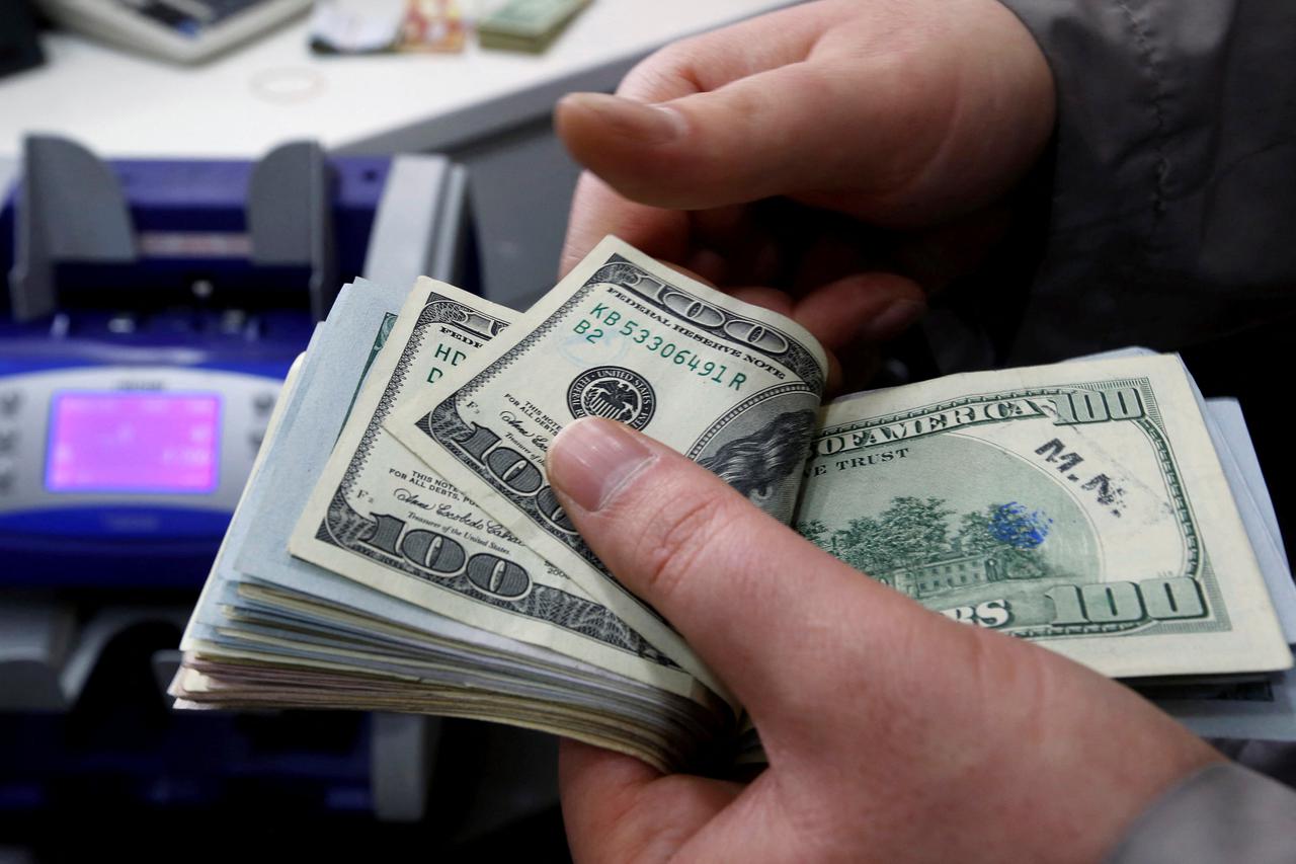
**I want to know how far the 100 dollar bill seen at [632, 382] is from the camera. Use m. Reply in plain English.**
The depth of the 100 dollar bill seen at [632, 382] is 0.270 m.

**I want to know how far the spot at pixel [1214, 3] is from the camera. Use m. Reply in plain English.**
The depth of the spot at pixel [1214, 3] is 0.301 m.

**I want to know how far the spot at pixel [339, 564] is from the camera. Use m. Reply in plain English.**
The depth of the spot at pixel [339, 564] is 0.230 m.

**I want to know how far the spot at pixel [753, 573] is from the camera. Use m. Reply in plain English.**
The depth of the spot at pixel [753, 573] is 0.211 m.

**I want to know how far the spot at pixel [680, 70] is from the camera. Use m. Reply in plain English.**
The depth of the spot at pixel [680, 70] is 0.305 m.

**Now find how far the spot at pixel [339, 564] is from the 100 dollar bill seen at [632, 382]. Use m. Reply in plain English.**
The straight-line distance between the 100 dollar bill seen at [632, 382] and the spot at pixel [339, 564] is 0.074 m.

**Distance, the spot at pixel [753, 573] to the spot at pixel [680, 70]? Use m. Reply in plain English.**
The distance separating the spot at pixel [753, 573] and the spot at pixel [680, 70] is roughly 0.144 m.

